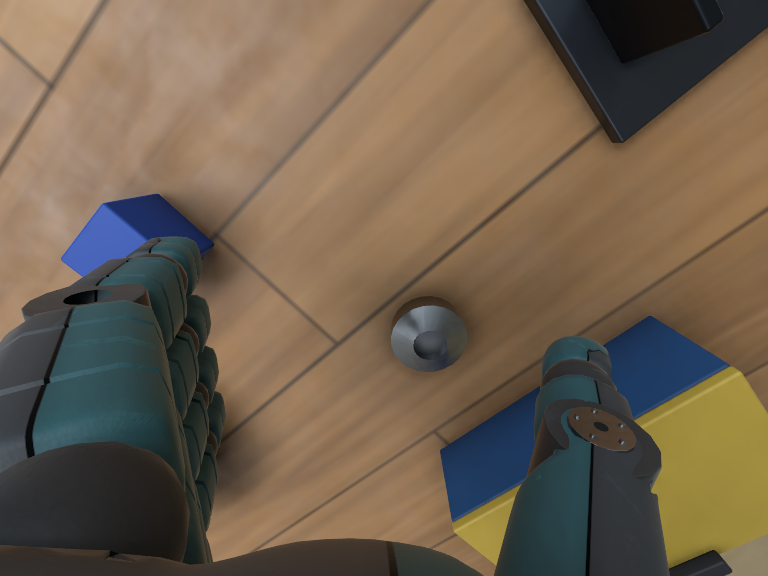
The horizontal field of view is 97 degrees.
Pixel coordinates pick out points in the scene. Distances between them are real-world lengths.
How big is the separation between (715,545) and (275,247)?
1.343 feet

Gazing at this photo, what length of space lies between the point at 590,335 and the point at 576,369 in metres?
0.171

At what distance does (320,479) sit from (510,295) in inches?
10.45

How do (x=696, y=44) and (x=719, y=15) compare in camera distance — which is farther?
(x=696, y=44)

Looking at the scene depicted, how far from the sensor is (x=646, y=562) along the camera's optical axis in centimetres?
7.1

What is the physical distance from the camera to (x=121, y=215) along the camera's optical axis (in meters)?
0.201

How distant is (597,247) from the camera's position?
0.256 meters

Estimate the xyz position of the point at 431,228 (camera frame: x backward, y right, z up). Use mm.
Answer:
(-252, 35, 44)

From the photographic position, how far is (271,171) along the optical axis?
0.781 ft

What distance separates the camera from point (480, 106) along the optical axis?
22.2 cm

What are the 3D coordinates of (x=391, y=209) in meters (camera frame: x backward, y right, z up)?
(-0.247, 0.005, 0.057)

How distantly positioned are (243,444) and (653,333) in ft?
1.220

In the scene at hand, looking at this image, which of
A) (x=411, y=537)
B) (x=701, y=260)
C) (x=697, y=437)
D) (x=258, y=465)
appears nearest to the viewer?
(x=697, y=437)

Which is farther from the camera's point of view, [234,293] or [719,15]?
[234,293]

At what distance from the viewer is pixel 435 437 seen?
327 mm

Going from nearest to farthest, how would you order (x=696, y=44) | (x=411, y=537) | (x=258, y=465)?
(x=696, y=44)
(x=258, y=465)
(x=411, y=537)

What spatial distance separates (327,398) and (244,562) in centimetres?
29.0

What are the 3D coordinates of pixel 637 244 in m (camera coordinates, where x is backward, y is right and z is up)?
(-0.254, 0.190, 0.033)

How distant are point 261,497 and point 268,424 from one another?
0.334 ft

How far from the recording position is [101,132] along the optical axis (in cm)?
23.0

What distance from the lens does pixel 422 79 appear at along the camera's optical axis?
0.216 metres

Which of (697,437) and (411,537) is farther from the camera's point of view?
(411,537)

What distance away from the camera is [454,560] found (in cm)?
3.6
